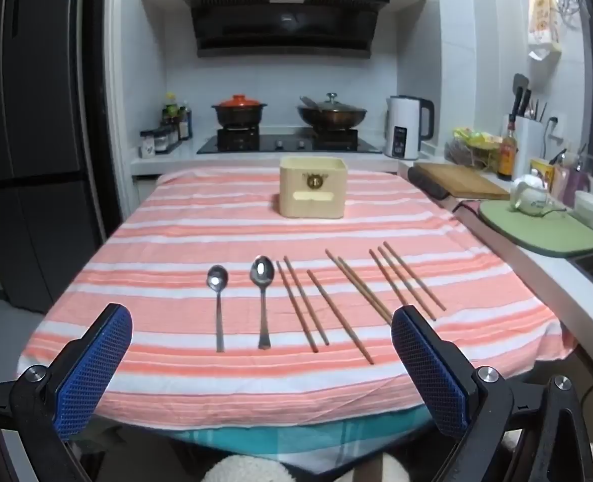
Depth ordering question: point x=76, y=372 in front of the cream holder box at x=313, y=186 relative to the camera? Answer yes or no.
Yes.

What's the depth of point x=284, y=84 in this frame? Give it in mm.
1486 millimeters.

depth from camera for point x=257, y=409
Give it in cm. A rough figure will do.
31 centimeters.

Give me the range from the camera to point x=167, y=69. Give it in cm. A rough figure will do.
137 centimeters.

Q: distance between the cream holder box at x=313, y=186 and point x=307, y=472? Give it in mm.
590 millimeters.

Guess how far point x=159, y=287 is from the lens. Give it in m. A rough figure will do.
0.48 meters.

